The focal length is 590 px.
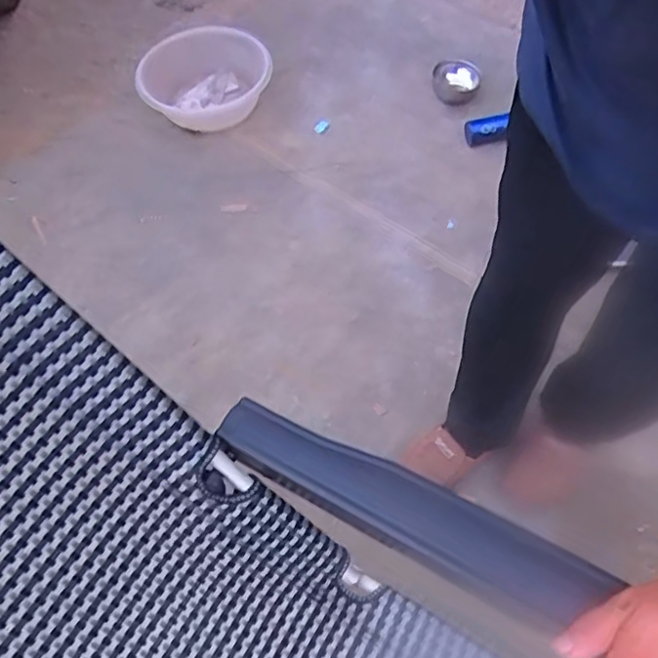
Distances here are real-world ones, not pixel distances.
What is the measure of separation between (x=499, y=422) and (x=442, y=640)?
321 mm

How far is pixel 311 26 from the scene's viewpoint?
1668 mm

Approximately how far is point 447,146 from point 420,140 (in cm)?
7.1

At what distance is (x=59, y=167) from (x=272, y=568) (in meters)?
1.23

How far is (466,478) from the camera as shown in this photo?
3.282 ft

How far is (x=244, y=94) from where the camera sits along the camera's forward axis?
4.841 feet

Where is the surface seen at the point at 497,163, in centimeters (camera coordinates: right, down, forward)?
(38.8, -38.1, 135.4)

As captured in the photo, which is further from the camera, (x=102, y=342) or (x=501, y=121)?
(x=501, y=121)

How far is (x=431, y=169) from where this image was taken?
1393mm

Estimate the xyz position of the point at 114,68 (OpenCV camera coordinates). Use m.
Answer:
(-0.592, -0.718, 1.622)

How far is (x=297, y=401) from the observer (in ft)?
3.63

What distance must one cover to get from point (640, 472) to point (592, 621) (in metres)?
0.71

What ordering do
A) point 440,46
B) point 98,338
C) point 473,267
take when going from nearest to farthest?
point 98,338 → point 473,267 → point 440,46

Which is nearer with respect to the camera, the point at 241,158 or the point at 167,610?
the point at 167,610

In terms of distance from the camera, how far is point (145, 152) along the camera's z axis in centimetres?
148.9

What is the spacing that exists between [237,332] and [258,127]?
0.59 m

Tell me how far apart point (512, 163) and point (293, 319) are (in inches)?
25.15

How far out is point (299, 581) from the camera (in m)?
0.60

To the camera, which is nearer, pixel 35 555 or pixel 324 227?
pixel 35 555

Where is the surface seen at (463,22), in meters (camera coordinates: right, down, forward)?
(0.376, -0.857, 1.644)

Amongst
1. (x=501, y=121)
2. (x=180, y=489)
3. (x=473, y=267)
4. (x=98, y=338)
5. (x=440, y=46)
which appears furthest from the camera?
(x=440, y=46)

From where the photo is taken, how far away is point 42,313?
0.47m

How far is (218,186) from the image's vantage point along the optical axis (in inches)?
55.73
